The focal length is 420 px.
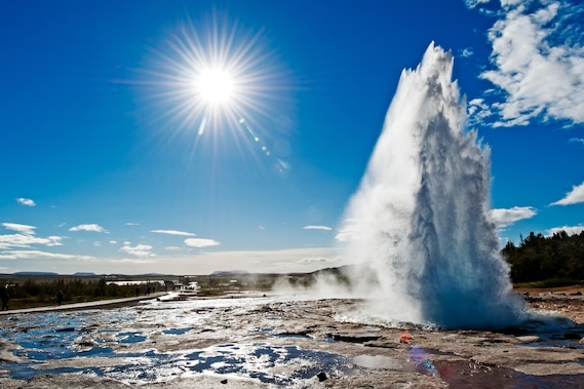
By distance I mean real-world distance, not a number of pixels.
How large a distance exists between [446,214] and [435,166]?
10.2 ft

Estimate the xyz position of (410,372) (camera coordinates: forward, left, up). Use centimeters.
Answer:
(1207, -342, -515)

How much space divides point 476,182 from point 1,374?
83.9 ft

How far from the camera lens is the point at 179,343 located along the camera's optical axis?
18932mm

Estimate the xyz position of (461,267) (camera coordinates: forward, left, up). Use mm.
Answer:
(24512, -9961, -4285)

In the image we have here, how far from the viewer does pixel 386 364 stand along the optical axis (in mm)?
13228

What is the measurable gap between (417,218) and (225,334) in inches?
521

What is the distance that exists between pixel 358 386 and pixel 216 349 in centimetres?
820

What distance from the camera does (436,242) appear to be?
81.7 feet

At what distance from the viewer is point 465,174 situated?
87.7ft

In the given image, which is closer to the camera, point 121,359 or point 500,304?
point 121,359

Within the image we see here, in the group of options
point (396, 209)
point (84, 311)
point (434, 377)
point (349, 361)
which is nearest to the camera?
point (434, 377)

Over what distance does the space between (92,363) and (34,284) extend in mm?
47219

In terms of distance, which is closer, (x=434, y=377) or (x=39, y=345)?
(x=434, y=377)

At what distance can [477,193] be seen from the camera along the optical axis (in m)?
26.3

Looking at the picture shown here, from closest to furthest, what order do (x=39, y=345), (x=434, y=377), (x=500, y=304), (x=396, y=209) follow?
1. (x=434, y=377)
2. (x=39, y=345)
3. (x=500, y=304)
4. (x=396, y=209)

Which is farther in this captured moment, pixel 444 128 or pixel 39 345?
pixel 444 128

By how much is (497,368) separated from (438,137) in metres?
17.7

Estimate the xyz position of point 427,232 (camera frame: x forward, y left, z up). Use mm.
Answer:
(25162, -8153, -2287)

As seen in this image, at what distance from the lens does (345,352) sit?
15.6 metres

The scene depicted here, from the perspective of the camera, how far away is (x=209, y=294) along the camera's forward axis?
2805 inches

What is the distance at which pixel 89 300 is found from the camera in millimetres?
51569

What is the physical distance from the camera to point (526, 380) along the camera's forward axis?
425 inches
